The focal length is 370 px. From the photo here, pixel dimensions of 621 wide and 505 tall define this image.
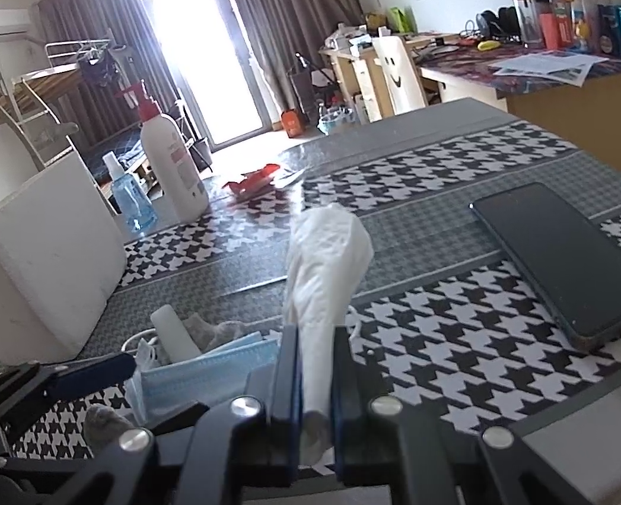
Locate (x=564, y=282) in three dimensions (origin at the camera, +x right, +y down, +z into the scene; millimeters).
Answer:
(152, 19, 178)

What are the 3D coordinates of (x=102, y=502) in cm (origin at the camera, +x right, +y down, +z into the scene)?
(-4.2, 5.1, 5.1)

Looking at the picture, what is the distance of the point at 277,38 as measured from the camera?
3.21 metres

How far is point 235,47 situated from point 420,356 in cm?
395.1

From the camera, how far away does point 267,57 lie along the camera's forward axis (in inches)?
130.37

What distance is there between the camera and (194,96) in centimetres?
357.8

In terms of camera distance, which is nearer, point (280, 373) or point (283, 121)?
point (280, 373)

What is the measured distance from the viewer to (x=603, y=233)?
0.19 meters

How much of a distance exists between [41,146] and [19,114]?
10.45 inches

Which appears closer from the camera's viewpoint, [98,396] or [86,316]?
[98,396]

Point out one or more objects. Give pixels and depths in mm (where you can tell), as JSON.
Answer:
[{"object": "white pump bottle", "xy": [171, 170], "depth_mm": 429}, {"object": "crumpled white tissue", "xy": [325, 254], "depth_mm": 137}, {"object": "mask", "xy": [200, 366]}, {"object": "houndstooth table", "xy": [432, 372], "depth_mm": 183}, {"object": "dark phone", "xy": [568, 260], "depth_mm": 190}, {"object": "blue spray bottle", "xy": [130, 200], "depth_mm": 492}]

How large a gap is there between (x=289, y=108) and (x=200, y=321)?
3.62 metres

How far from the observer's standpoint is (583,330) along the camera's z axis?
0.486 ft

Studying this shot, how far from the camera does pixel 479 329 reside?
0.19 m

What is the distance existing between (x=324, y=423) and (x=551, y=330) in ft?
0.52

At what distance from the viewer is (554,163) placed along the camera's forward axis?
1.007 feet

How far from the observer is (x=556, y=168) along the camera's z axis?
11.72 inches

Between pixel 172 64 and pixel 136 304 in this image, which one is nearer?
pixel 136 304
